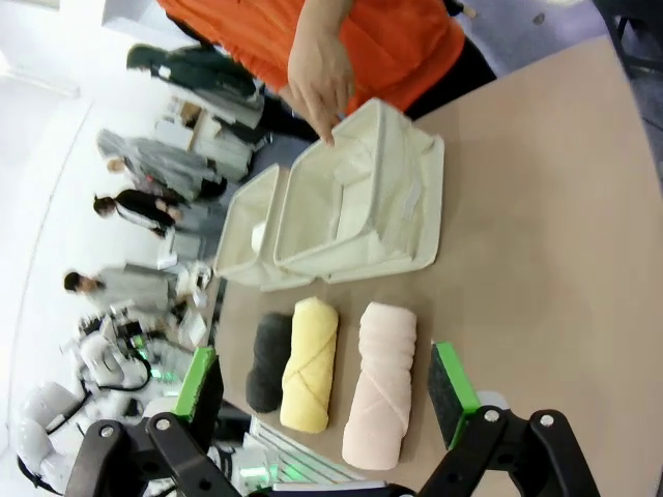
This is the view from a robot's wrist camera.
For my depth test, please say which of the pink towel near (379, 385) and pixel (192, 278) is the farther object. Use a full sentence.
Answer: Between the pink towel near (379, 385) and pixel (192, 278), the more distant from the lens is pixel (192, 278).
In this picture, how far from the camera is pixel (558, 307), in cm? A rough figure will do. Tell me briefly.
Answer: From the lens, pixel (558, 307) is about 34cm away.
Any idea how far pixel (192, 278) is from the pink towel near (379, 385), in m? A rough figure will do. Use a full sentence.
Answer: A string stretched from pixel (192, 278) to the pink towel near (379, 385) would measure 2.07m.
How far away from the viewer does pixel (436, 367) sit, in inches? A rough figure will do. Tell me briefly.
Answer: The z-distance from the camera to pixel (436, 367) is 5in.
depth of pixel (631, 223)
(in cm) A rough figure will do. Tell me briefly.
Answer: The distance between the lens and pixel (631, 223) is 29cm.
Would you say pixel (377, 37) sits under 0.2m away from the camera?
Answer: no
